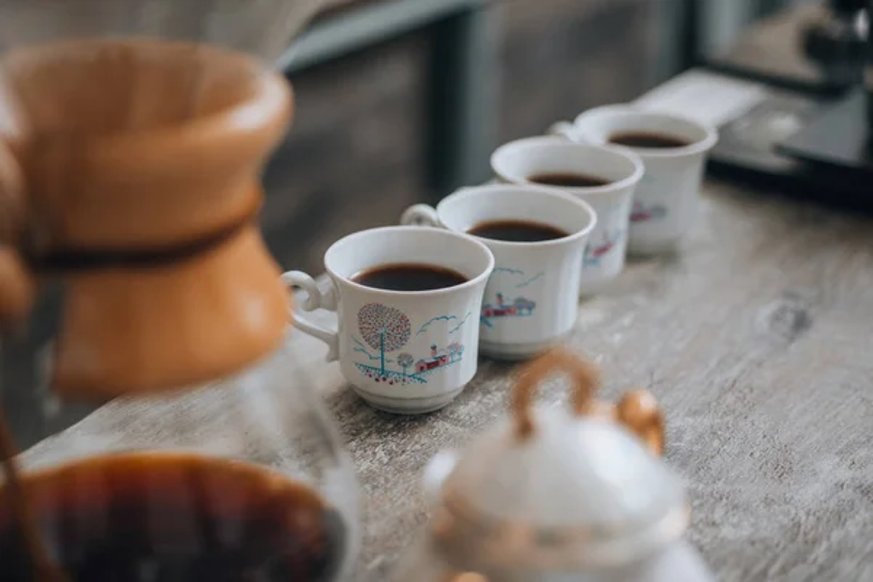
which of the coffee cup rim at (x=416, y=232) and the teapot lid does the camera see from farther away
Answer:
The coffee cup rim
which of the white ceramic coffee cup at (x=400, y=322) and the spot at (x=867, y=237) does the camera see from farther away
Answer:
The spot at (x=867, y=237)
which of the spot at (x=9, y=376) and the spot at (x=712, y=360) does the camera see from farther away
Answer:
The spot at (x=712, y=360)
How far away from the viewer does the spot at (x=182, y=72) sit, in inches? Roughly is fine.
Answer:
About 26 in
